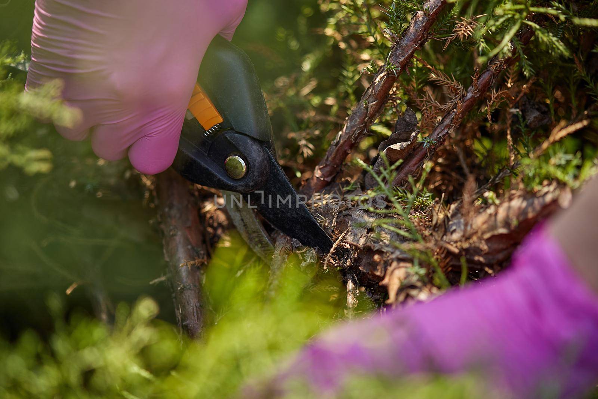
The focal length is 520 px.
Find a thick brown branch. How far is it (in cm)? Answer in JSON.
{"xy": [182, 248], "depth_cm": 31.6}
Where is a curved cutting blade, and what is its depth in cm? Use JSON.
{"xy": [287, 209], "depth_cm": 28.5}
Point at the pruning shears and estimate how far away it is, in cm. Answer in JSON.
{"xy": [241, 147], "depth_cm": 27.6}
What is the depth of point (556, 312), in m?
0.193
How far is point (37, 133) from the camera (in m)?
0.344
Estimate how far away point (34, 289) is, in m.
0.355
